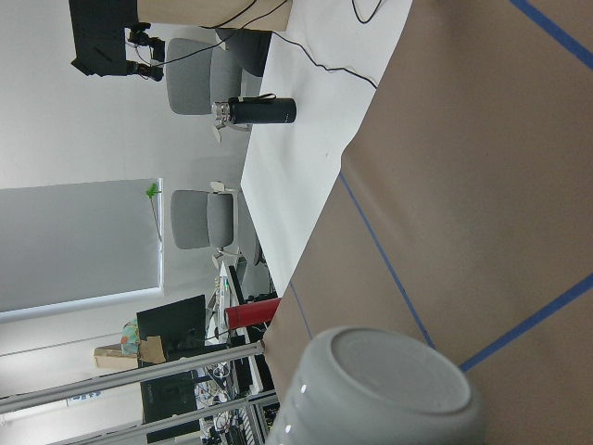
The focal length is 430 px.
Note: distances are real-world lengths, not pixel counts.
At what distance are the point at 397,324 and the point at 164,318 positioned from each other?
1592mm

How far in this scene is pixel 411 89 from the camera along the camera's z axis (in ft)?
1.952

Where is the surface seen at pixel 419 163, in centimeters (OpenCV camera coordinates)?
(17.0, -8.0, 59.9)

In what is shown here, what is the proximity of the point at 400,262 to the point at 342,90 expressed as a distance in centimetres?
47.6

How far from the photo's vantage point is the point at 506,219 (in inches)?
18.82

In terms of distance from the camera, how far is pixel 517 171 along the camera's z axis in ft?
1.501

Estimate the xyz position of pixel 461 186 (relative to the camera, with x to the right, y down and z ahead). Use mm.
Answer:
(204, -43, 532)

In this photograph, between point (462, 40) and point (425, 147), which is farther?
point (425, 147)

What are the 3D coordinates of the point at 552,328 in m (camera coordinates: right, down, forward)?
(0.262, 0.110, 0.439)

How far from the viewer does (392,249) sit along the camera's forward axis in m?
0.683

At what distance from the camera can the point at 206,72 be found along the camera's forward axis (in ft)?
8.252

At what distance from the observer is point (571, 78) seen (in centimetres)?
39.4

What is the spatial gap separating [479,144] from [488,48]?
0.104 meters

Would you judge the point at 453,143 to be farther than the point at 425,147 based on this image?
No

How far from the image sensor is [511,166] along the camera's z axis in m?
0.463

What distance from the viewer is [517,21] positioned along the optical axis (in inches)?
17.17

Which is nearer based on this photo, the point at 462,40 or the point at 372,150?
the point at 462,40

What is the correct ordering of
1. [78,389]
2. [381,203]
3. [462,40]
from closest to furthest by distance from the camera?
[462,40], [381,203], [78,389]

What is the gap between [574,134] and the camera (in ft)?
1.300

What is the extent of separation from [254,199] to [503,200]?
1229 mm

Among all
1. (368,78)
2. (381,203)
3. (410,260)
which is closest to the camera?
(410,260)

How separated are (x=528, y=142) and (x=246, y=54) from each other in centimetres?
115.2

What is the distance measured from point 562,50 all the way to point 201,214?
278.3 centimetres
